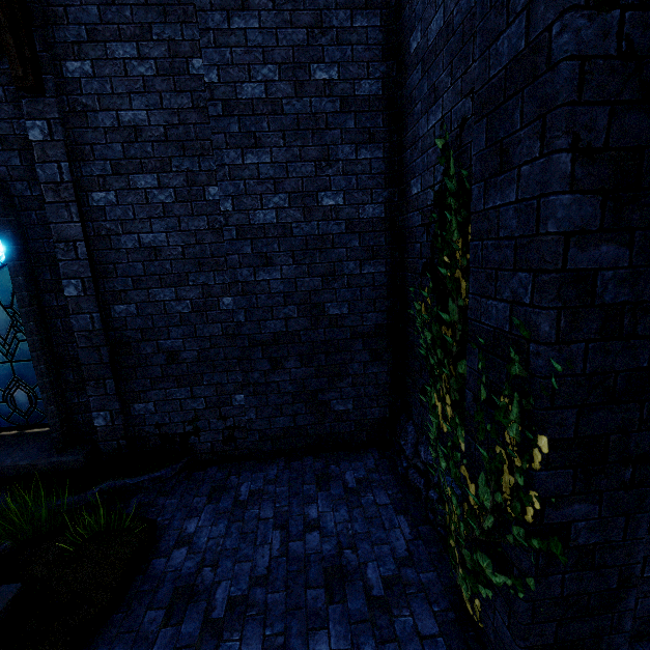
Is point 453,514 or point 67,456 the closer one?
point 453,514

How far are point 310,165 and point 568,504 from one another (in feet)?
14.5

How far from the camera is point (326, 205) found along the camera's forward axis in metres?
4.63

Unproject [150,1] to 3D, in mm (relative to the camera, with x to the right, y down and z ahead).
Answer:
(-2093, -3885, 3974)

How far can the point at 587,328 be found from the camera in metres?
1.73

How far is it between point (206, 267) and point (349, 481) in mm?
3636

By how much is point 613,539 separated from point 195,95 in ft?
19.2

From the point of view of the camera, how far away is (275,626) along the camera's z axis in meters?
2.93

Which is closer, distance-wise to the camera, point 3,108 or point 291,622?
point 291,622

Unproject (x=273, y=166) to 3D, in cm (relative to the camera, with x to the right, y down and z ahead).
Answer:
(-70, -214, 447)

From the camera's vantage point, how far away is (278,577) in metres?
3.37

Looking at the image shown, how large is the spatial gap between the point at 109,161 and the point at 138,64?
47.9 inches

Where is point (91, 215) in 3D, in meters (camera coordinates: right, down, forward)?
(-3.10, -1.46, 4.40)

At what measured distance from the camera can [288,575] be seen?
3384mm

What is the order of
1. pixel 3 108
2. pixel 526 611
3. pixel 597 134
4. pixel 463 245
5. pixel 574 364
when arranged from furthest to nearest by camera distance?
1. pixel 3 108
2. pixel 463 245
3. pixel 526 611
4. pixel 574 364
5. pixel 597 134

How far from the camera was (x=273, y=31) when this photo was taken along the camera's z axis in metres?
4.15

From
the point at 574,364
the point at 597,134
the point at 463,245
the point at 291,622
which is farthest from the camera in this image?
the point at 291,622

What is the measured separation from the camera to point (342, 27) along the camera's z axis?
4201 millimetres

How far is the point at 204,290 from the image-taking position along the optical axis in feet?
15.5

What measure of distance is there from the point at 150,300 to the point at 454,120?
14.0 feet

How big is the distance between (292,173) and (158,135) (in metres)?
1.78

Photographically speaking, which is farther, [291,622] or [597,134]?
[291,622]

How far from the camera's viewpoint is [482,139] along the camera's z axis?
211 centimetres
